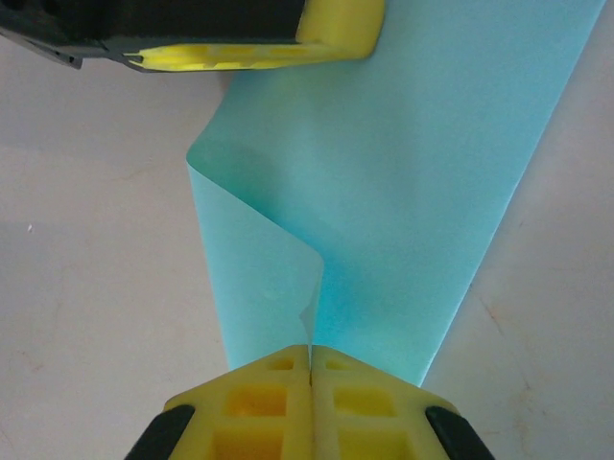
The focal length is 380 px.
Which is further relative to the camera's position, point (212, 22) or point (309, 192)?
point (309, 192)

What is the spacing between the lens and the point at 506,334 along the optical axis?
88 mm

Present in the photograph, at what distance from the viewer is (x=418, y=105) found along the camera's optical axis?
9.9 centimetres

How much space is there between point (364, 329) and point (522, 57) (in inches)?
3.08

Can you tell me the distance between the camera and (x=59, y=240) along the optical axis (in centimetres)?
18.8

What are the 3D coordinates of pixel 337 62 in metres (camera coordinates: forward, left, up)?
(0.111, -0.009, 0.049)

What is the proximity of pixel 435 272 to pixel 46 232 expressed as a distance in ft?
0.639

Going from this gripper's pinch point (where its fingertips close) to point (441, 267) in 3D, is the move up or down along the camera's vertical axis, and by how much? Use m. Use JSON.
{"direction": "up", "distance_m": 0.024}

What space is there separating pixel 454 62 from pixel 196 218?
3.88 inches

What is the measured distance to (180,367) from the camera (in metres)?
0.142

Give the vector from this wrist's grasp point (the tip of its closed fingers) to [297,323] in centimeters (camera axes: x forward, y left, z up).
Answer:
(2.3, 0.4, 0.5)

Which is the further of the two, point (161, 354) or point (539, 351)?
point (161, 354)

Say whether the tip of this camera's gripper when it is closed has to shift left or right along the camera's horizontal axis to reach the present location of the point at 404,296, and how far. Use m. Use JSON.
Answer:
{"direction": "right", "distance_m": 0.025}

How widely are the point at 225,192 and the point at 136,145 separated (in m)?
0.057

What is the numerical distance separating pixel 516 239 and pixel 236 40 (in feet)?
0.249

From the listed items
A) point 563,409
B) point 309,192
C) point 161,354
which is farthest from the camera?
point 161,354

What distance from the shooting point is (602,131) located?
0.266 feet

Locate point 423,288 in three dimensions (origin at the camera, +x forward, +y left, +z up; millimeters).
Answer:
(97, -31, -15)

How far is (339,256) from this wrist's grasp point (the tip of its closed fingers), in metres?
0.032

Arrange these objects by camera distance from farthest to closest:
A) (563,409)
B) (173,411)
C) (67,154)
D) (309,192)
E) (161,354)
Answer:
(67,154)
(161,354)
(309,192)
(563,409)
(173,411)

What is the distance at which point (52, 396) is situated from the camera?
0.186 meters

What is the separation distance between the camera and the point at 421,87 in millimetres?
98

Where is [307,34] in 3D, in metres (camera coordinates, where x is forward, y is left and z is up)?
(0.077, 0.000, 0.040)

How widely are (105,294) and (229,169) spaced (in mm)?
88

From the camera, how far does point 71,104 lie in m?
0.188

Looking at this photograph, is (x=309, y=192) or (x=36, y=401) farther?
(x=36, y=401)

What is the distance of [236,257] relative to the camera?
0.425 ft
